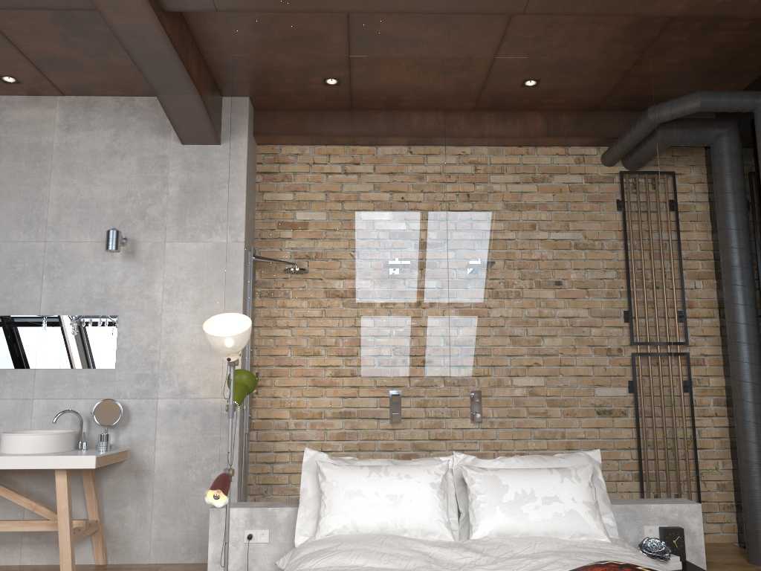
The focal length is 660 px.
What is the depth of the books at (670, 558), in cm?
357.4
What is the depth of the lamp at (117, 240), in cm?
470.9
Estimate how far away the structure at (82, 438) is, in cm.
447.4
